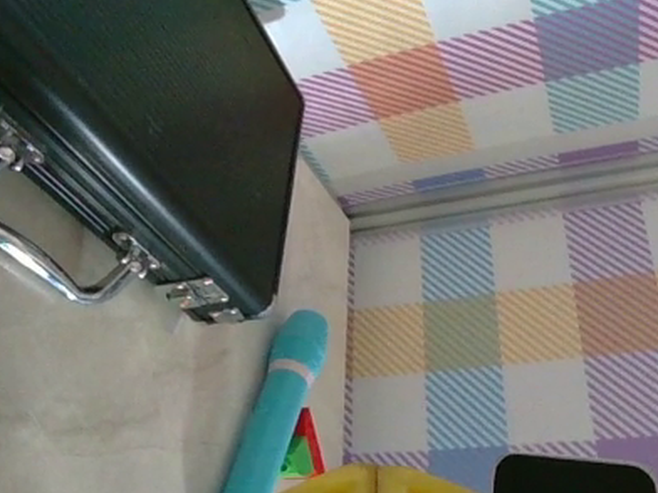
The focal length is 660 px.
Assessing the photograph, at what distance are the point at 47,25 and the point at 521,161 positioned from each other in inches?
23.22

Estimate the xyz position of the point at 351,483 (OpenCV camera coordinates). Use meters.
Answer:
(0.003, 0.030, 0.083)

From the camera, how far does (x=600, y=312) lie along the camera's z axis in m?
0.704

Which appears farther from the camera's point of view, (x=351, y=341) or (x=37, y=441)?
(x=351, y=341)

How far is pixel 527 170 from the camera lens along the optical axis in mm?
774

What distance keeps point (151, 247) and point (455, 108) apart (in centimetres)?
41.1

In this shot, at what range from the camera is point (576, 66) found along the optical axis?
61.7 cm

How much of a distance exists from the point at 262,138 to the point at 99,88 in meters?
0.163

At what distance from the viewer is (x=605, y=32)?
578 millimetres

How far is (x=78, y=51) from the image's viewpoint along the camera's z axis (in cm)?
29.6

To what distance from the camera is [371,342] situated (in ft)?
2.602

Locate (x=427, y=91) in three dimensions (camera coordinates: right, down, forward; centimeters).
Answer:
(9.9, -15.5, 65.7)

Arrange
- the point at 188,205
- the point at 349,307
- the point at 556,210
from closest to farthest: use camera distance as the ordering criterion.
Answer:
the point at 188,205 → the point at 556,210 → the point at 349,307

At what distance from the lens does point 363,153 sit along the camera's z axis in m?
0.754

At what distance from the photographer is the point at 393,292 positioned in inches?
31.97

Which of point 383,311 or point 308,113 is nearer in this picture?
point 308,113

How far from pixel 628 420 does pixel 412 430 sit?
0.228 meters

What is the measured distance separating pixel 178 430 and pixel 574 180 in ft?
1.774

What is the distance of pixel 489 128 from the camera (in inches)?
27.85

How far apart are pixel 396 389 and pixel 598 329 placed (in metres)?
0.234

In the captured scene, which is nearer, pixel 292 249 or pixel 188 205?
pixel 188 205

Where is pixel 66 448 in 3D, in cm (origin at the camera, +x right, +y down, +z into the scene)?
(-13.3, 10.3, 34.2)

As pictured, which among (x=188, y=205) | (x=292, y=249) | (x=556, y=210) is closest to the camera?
(x=188, y=205)
